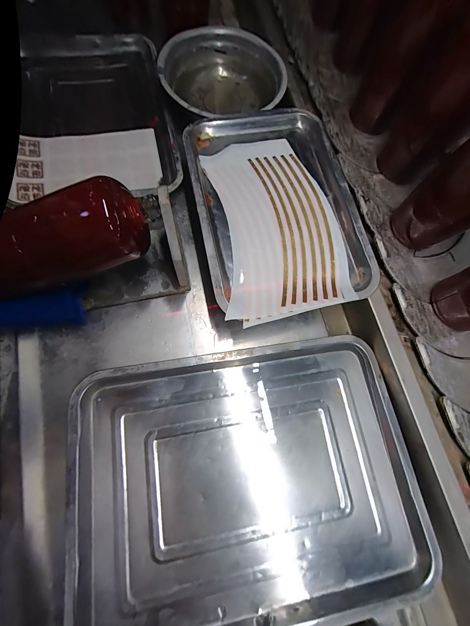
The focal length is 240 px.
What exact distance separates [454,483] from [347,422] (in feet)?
0.384

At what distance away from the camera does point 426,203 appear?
0.987 feet

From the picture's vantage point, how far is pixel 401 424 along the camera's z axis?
304 mm

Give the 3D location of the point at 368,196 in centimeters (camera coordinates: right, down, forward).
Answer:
(20.6, -18.1, 37.4)

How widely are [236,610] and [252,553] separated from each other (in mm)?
48

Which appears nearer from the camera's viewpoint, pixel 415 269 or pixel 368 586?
pixel 368 586

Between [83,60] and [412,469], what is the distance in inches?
31.19

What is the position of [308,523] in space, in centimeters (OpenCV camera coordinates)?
(8.4, 24.4, 27.9)

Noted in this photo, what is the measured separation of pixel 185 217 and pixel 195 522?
0.395 metres

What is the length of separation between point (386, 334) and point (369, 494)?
7.55 inches

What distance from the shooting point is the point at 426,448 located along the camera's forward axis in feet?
0.929

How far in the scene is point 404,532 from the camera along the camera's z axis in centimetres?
27.7

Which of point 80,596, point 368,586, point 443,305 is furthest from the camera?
point 443,305

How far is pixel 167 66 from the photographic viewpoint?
384 millimetres

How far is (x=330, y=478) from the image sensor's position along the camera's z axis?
0.293 metres

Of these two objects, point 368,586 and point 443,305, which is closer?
point 368,586

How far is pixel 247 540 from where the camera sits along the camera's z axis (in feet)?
0.878

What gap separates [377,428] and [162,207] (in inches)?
14.27

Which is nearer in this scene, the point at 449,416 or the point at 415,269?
the point at 449,416

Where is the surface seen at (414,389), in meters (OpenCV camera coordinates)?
(0.218, 0.092, 0.293)

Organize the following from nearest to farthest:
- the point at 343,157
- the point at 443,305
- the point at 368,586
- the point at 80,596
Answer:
the point at 80,596 → the point at 368,586 → the point at 443,305 → the point at 343,157

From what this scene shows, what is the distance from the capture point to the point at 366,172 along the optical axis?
0.382m

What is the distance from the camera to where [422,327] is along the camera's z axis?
0.323 metres
